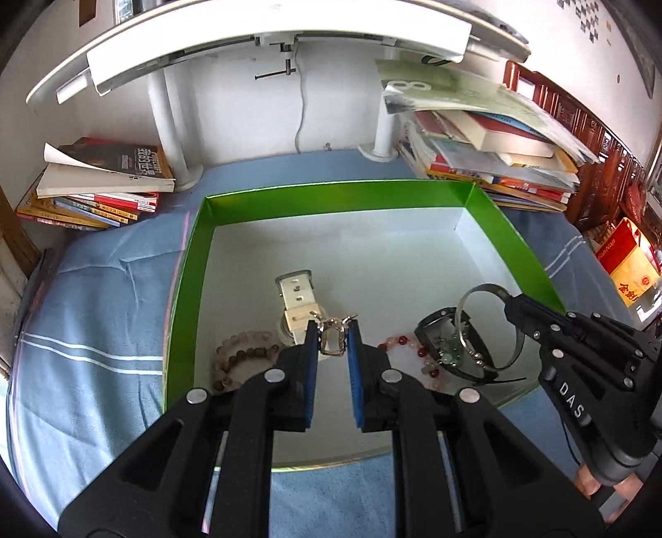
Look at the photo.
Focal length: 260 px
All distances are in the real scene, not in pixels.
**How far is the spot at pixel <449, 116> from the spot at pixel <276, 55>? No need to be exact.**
Roughly 28 cm.

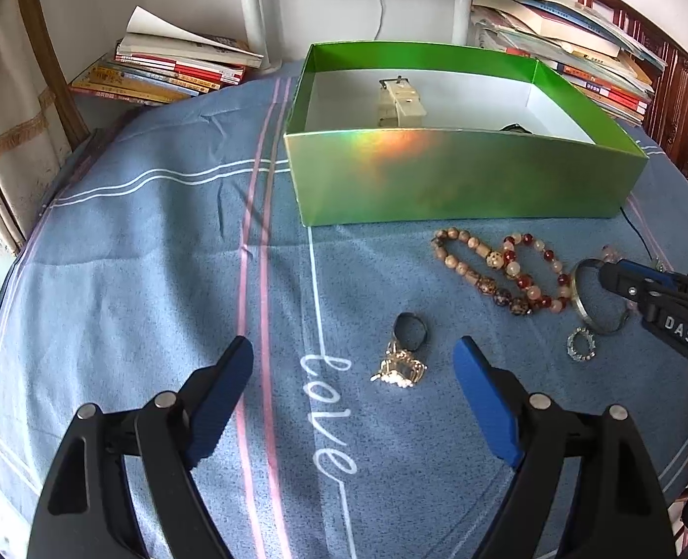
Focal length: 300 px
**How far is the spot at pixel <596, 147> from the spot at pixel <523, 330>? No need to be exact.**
Roughly 13 cm.

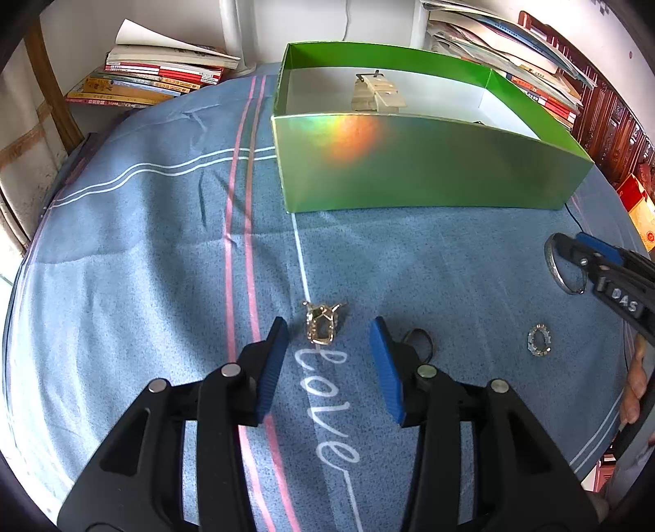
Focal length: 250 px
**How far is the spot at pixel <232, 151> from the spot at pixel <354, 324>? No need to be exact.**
Roughly 18 cm.

